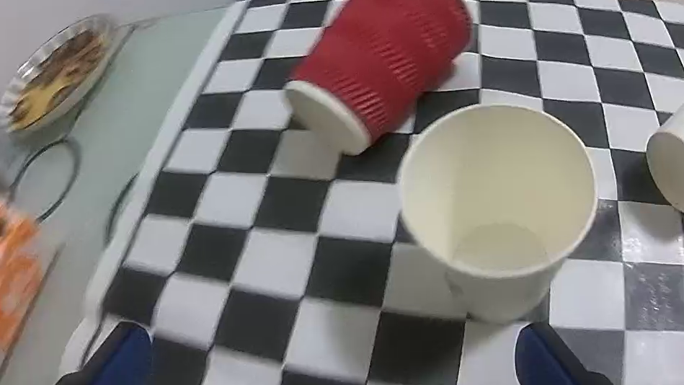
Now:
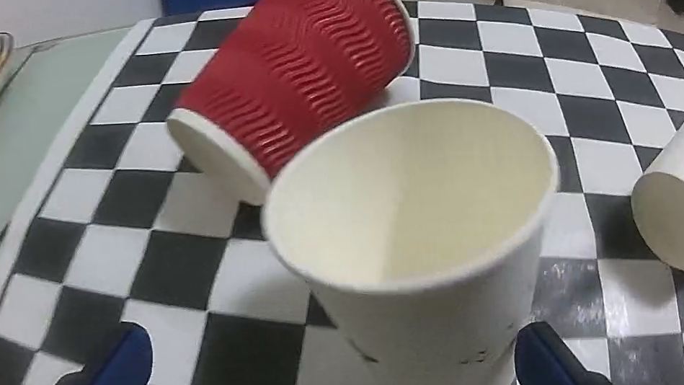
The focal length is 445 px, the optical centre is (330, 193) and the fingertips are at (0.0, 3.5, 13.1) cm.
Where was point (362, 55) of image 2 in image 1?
[433, 39]
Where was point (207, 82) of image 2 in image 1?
[317, 60]
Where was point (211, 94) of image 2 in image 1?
[321, 69]
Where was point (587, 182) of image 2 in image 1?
[613, 139]
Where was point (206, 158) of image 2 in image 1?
[315, 118]
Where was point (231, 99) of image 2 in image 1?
[337, 73]
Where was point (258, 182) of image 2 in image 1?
[358, 137]
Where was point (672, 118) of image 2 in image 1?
out of view
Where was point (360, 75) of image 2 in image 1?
[433, 54]
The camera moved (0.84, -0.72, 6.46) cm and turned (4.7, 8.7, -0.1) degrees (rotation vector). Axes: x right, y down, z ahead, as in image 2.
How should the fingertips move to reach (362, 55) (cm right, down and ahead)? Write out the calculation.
In image 1: (433, 39)
Lens distortion: too large to triangulate
Depth ≈ 20.8 cm
Right of the camera ≈ 1.5 cm
Down from the camera ≈ -6.7 cm
Offset = (right, down, depth) - fingertips = (1.5, -6.7, 20.8) - (0.0, 3.5, 13.1) = (1.5, -10.2, 7.7) cm
Would closing now pinch that exact spot? no
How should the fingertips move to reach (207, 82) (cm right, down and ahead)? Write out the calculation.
In image 1: (317, 60)
Lens distortion: too large to triangulate
Depth ≈ 19.1 cm
Right of the camera ≈ -5.5 cm
Down from the camera ≈ -5.0 cm
Offset = (right, down, depth) - fingertips = (-5.5, -5.0, 19.1) - (0.0, 3.5, 13.1) = (-5.5, -8.5, 6.0) cm
Would closing now pinch that exact spot? no
